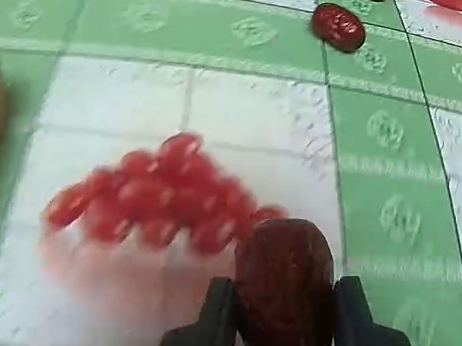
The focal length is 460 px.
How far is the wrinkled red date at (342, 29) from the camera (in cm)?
25.0
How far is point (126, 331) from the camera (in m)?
0.145
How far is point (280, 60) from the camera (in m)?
0.231
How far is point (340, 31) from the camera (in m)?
0.233
